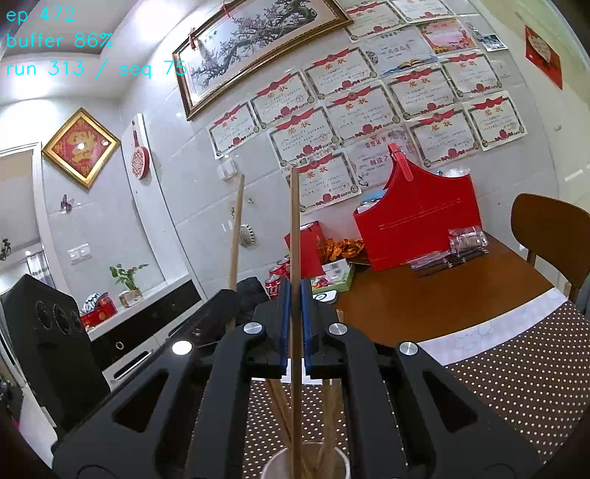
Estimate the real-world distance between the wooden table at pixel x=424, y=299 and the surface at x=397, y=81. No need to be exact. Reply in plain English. They're about 0.77 m apart.
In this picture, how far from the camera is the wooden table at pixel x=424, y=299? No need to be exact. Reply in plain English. About 0.44 m.
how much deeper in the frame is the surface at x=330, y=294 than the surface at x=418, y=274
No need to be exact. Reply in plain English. About 0.09 m.
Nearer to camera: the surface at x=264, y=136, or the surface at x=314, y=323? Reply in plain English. The nearer one is the surface at x=314, y=323.
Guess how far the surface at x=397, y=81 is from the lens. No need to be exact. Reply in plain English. Approximately 0.68 m.
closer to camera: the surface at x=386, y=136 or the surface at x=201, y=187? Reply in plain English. Should be the surface at x=386, y=136.
